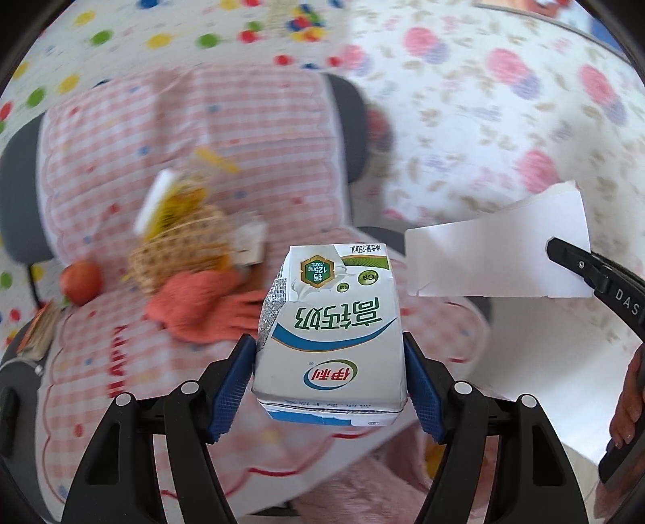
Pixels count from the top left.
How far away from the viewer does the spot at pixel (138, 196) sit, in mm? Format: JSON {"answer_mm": 283}
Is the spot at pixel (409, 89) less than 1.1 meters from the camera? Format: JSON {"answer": true}
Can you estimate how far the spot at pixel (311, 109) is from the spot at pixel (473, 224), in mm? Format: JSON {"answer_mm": 380}
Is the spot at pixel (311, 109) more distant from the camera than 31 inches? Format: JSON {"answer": false}
